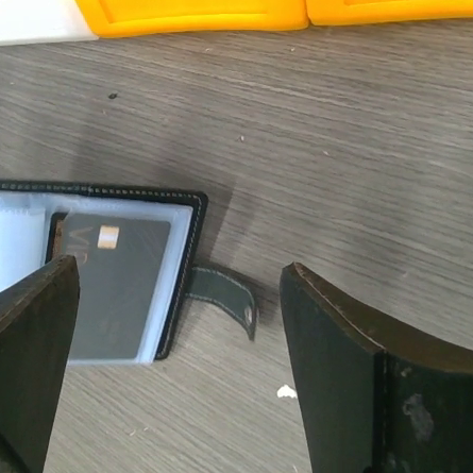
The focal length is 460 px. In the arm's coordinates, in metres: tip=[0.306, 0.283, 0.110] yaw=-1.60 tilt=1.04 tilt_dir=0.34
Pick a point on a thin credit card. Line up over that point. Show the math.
Thin credit card: pixel (117, 245)
Where the gripper would land: (279, 262)
Offset right in the image ~ -0.054 m
Offset up in the image ~ 0.008 m
Image right, in the arm's axes = (cos(yaw), sin(yaw)) = (cos(-1.60), sin(-1.60)) = (-0.029, -1.000)
Image up, in the arm's axes = (-sin(yaw), cos(yaw)) = (1.000, -0.029)
Move = offset right * image right + offset up * image up = -0.054 * (-0.029, -1.000) + 0.008 * (1.000, -0.029) = (0.010, 0.054) m
Goal = tip + move = (0.306, 0.283) + (0.010, 0.054) = (0.316, 0.337) m
Length of the move = sqrt(0.010**2 + 0.054**2) = 0.055 m
Already lined up (within 0.02 m)? 0.055 >= 0.02, so no
